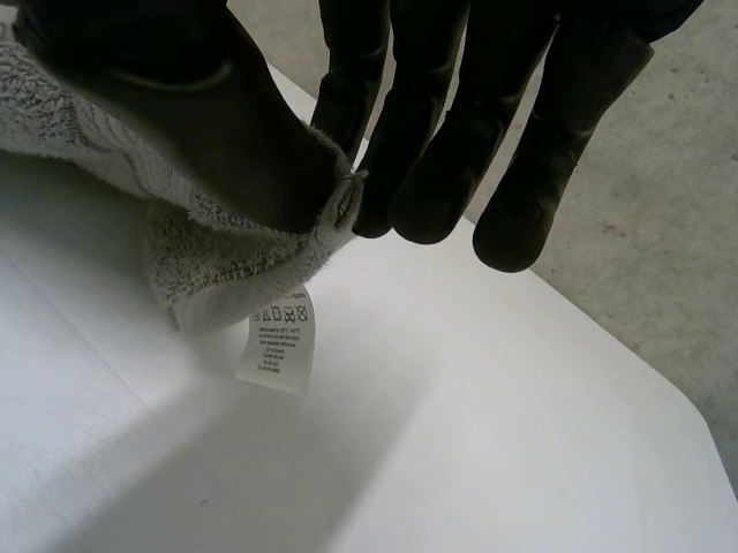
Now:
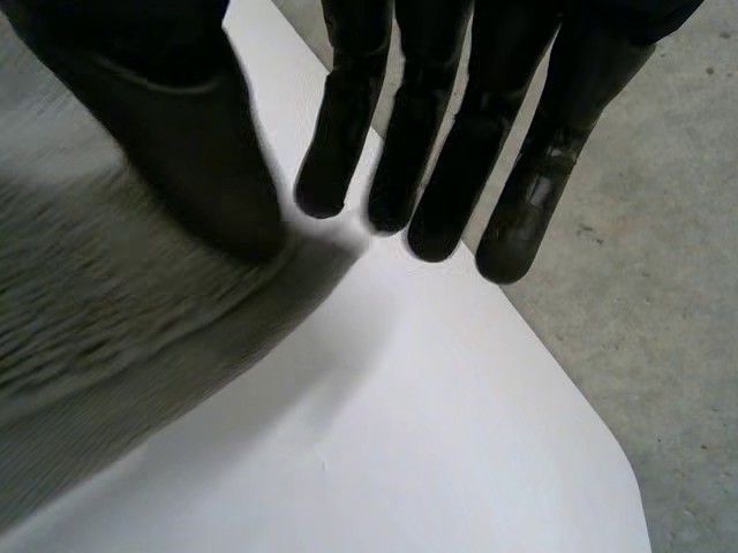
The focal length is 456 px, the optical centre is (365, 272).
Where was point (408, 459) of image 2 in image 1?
[516, 392]
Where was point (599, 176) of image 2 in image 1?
[609, 187]
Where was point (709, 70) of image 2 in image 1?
[670, 96]
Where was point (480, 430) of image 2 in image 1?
[559, 379]
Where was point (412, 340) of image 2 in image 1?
[499, 327]
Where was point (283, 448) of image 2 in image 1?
[449, 384]
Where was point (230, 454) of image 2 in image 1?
[427, 386]
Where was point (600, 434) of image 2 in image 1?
[662, 386]
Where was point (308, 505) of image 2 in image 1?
[470, 409]
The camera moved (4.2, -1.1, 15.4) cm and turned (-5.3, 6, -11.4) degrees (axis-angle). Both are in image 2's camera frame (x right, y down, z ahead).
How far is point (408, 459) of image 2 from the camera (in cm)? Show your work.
In image 1: (516, 392)
Lens distortion: small
Without the rotation = (516, 392) rotated by (5.3, -6, 11.4) degrees = (441, 367)
Parallax in y = 367 − 459 = -92 px
Pixels from centre = 367 − 272 = 95 px
Depth = (focal length × move down − pixels from centre × move ahead) ÷ parallax = (456 × (-1.1) − 95 × 15.4) ÷ (-92) = (-501.6 − 1463) ÷ (-92) = -1964.6 ÷ (-92) = 21.4 cm
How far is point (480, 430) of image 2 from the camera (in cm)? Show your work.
In image 1: (559, 379)
Lens distortion: small
Without the rotation = (559, 379) rotated by (5.3, -6, 11.4) degrees = (483, 362)
Parallax in y = 362 − 430 = -68 px
Pixels from centre = 362 − 272 = 90 px
Depth = (focal length × move down − pixels from centre × move ahead) ÷ parallax = (456 × (-1.1) − 90 × 15.4) ÷ (-68) = (-501.6 − 1386) ÷ (-68) = -1887.6 ÷ (-68) = 27.8 cm
